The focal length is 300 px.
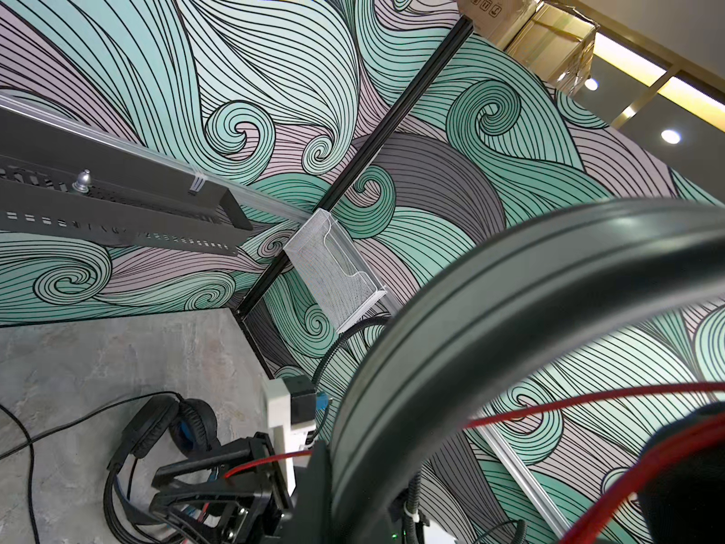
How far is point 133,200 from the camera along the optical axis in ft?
1.503

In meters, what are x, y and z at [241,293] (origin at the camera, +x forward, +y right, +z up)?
(0.956, -0.396, -0.069)

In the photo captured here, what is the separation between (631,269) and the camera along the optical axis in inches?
2.04

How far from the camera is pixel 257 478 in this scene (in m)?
0.253

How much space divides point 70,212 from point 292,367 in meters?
0.711

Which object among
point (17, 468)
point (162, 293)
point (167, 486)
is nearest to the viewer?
point (167, 486)

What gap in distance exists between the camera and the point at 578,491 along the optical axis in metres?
0.624

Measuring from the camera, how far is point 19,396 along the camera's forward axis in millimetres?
440

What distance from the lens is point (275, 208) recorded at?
0.718 meters

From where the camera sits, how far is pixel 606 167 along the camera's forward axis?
62.0 cm

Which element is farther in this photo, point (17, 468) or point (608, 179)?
point (608, 179)

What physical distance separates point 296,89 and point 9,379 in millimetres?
680

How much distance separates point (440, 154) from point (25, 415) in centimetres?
92.3

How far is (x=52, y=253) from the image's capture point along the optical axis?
485 mm

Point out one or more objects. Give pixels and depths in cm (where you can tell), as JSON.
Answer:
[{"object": "black headphones", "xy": [188, 424], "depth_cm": 53.0}, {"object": "red cable", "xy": [613, 393]}]

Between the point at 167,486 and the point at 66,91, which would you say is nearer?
the point at 167,486

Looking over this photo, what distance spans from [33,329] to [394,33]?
88.3 cm

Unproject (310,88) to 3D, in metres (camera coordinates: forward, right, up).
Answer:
(0.596, -0.104, 0.333)
